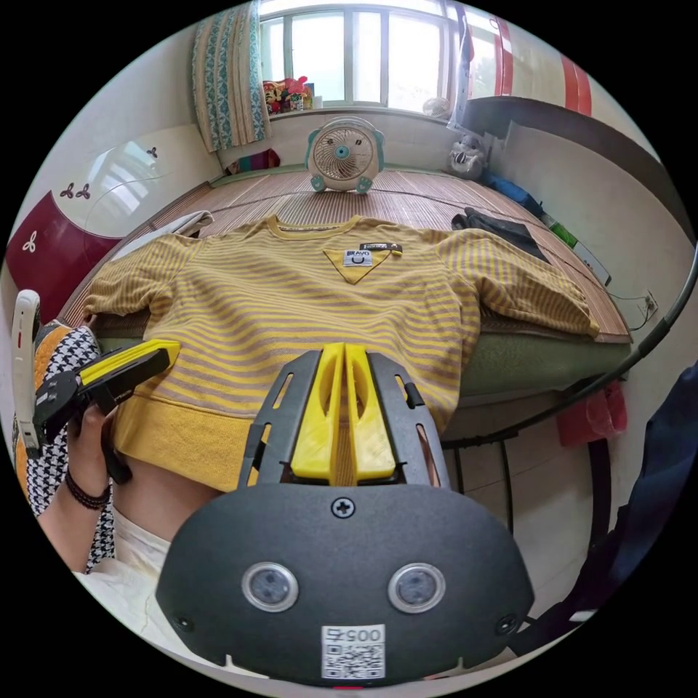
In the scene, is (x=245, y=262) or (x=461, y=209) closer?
(x=245, y=262)

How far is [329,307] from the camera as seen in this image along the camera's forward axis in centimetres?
34.4

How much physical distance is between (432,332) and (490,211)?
35.93 inches

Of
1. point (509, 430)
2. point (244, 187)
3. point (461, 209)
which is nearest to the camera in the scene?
point (509, 430)

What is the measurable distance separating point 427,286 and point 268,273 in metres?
0.308

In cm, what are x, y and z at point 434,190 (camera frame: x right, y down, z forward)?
(42.0, -82.3, 79.5)

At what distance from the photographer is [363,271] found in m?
0.389

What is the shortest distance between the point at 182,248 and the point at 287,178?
93.9 cm

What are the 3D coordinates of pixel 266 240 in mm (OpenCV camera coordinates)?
(-223, -291, 460)

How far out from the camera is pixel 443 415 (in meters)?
0.232

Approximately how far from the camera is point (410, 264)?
396 mm

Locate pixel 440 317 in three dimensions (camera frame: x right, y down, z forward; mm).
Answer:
(142, -55, 306)

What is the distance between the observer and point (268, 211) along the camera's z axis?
59.7 cm

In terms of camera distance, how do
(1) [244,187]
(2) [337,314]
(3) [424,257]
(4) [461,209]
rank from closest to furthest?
(2) [337,314] → (3) [424,257] → (4) [461,209] → (1) [244,187]

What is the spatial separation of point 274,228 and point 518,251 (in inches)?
25.77

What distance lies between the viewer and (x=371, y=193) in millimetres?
704

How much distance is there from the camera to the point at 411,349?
285 millimetres

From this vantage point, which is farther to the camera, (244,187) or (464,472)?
(244,187)

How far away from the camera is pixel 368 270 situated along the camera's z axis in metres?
0.390

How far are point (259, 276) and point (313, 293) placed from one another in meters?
0.124

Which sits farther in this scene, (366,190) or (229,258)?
(366,190)

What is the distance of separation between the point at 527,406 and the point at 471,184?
148.2 centimetres

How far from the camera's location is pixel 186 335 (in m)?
0.239
